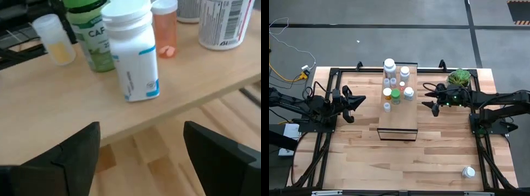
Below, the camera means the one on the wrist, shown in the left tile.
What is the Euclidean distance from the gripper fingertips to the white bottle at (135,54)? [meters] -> ~0.06 m.
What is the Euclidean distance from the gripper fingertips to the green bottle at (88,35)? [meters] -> ~0.12 m.
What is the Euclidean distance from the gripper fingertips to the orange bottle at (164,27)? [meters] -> ~0.12 m.
